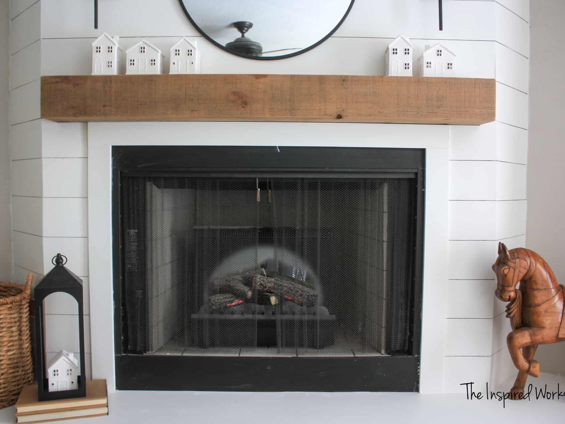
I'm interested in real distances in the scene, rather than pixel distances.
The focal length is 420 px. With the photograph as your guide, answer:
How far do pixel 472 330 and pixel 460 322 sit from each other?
0.17 ft

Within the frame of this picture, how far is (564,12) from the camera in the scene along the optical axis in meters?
1.67

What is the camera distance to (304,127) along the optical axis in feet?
4.81

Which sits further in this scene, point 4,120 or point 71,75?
point 4,120

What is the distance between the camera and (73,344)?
1.50m

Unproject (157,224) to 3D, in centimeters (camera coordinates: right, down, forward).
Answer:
(-47, 4, 155)

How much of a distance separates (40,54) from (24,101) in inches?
8.1

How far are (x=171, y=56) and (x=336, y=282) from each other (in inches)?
39.1

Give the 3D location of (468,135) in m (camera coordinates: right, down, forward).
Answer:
(0.67, -0.27, 1.50)

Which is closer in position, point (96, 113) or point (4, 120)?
point (96, 113)

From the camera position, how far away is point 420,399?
148 cm

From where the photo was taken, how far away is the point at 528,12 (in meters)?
1.65

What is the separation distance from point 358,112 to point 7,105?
4.65 ft

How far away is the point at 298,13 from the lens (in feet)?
4.85

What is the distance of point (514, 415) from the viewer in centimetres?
138

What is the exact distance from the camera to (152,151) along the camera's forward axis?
1.48 m

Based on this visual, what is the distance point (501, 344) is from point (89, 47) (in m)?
1.87

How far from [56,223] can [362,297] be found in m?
1.15

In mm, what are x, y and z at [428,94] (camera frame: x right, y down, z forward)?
(482, -389, 1384)

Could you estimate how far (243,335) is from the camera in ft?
5.16

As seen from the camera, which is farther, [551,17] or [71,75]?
[551,17]
